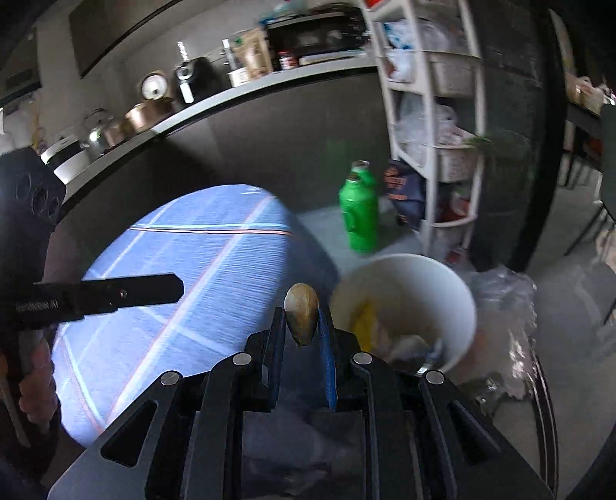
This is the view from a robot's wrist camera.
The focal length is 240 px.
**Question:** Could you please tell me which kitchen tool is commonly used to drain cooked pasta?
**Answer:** A colander

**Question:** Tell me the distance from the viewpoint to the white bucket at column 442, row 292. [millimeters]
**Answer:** It's roughly 315 millimeters from the lens.

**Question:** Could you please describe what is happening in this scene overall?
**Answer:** A black two-jawed gripper is holding a small oval, tan object in what looks like a kitchen. Other items around it include a cloth-covered surface, a counter with cookware and a shelf unit. Part of another device and a hand can be seen at the left edge.

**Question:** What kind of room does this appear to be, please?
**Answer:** A kitchen

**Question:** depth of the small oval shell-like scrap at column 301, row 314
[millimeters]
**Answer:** That's 122 millimeters.

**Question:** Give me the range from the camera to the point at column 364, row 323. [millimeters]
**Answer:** Around 374 millimeters.

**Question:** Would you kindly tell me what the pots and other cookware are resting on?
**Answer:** The long counter

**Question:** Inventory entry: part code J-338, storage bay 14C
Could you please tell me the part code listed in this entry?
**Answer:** J-338

